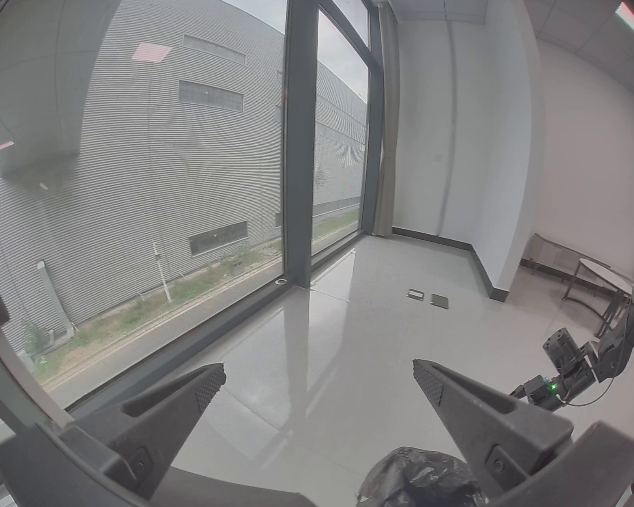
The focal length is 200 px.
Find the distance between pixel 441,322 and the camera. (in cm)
102.8 centimetres
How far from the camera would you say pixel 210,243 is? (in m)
0.835 metres
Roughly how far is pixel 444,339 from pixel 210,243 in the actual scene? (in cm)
122.8 centimetres
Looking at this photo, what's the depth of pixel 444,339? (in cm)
89.9 centimetres
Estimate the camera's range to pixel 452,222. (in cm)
233.4 centimetres
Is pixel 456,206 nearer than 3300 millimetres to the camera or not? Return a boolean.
true
